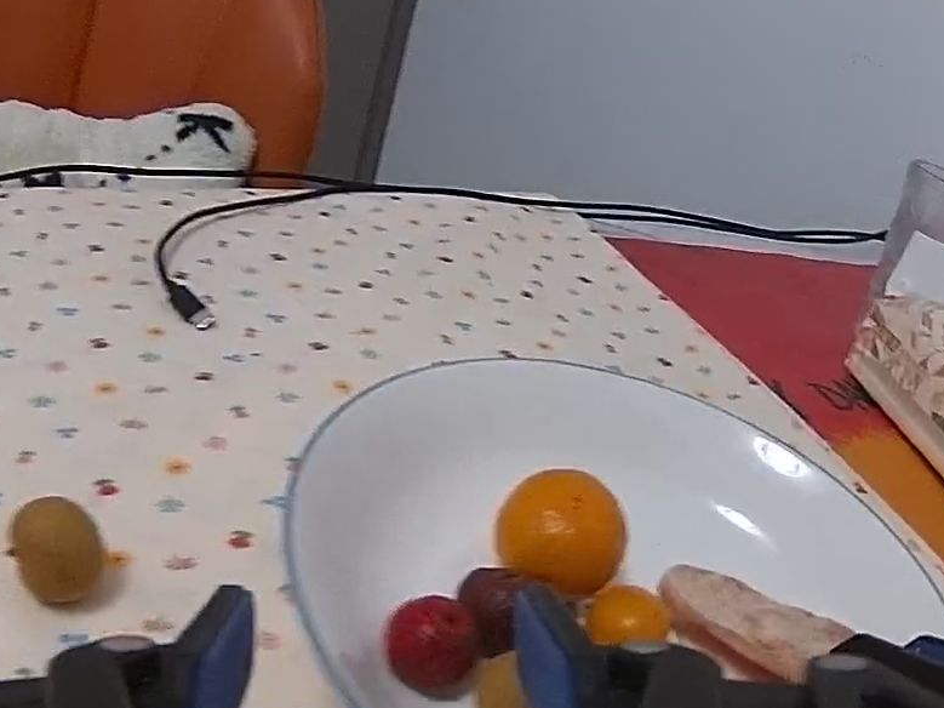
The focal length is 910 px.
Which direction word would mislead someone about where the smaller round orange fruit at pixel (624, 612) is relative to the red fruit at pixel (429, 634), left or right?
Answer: left
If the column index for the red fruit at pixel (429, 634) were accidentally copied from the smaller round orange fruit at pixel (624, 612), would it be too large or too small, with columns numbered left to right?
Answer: too large
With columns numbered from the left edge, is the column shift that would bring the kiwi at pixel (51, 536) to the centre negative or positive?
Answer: positive
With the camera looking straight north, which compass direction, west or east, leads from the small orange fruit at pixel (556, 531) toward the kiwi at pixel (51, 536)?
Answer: west
